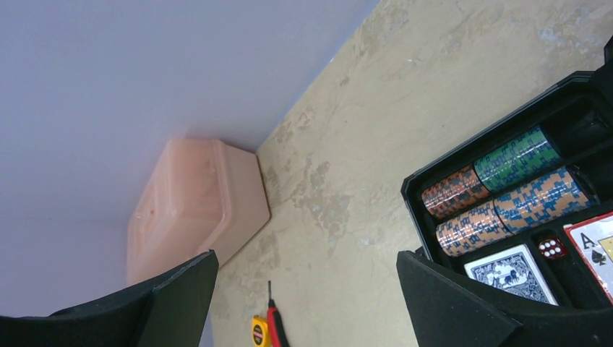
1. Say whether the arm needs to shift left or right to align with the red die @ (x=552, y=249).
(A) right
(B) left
(A) right
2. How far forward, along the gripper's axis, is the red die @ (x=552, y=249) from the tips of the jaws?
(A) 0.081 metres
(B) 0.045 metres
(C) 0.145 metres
(A) 0.081 metres
